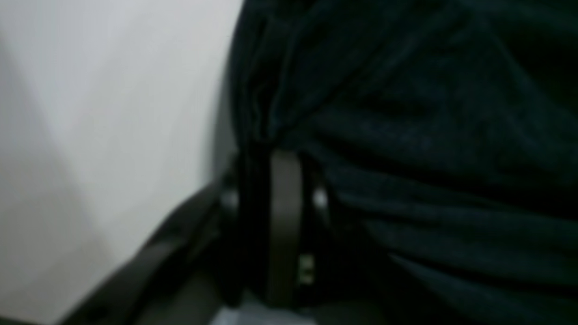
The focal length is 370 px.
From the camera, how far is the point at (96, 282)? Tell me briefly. I'd say 0.122 m.
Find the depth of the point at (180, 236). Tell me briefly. Roughly 0.080 m from the viewpoint.
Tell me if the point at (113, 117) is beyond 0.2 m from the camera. no
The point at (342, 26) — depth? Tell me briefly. 0.126 m or so.
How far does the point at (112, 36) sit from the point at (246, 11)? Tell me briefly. 0.045 m or so.
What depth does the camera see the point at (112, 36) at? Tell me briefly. Maybe 0.123 m.
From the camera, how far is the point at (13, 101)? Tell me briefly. Around 0.120 m.
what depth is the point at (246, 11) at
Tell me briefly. I'd estimate 0.123 m.
